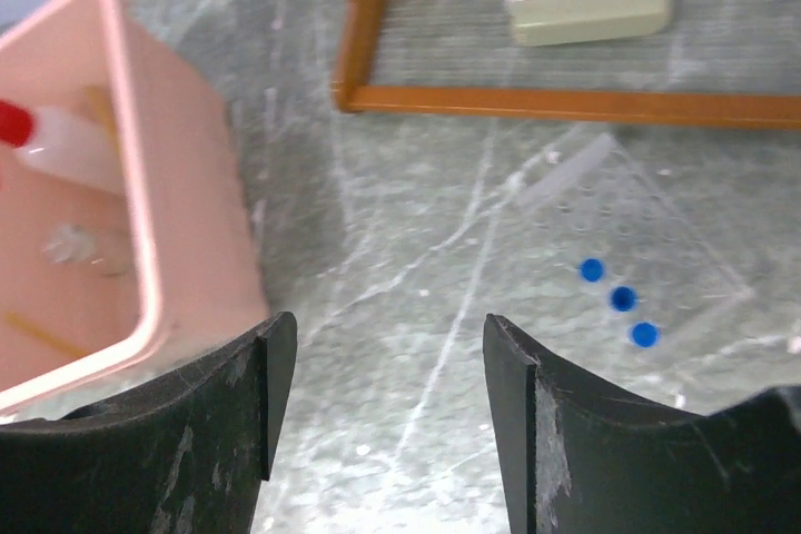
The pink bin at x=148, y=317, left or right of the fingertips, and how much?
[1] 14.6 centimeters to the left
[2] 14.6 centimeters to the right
1
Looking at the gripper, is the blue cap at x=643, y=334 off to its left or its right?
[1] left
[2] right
2
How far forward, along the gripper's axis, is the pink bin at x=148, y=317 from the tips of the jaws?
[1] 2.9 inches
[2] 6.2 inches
1
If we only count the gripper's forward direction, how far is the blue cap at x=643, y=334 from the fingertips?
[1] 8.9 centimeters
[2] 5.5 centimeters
1
